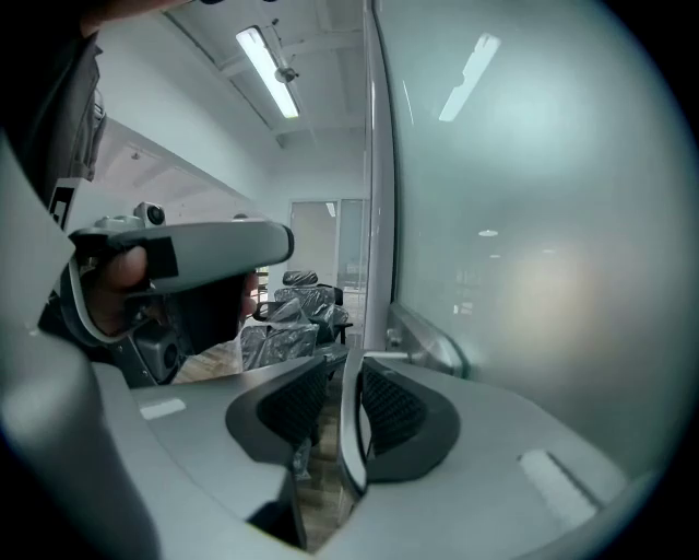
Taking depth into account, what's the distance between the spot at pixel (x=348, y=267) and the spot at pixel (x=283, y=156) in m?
2.77 metres
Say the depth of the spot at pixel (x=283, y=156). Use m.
2.95 metres
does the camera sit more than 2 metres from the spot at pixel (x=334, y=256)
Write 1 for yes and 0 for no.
1
